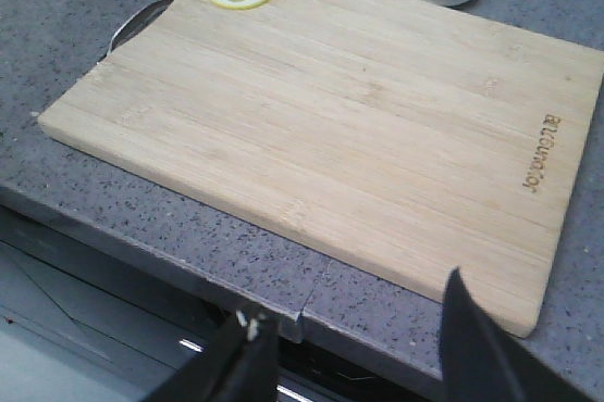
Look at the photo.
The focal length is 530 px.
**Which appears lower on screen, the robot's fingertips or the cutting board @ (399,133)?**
the robot's fingertips

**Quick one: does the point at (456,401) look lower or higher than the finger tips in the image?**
lower

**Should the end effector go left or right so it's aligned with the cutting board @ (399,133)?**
right

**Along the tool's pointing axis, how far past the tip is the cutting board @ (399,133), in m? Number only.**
0.241

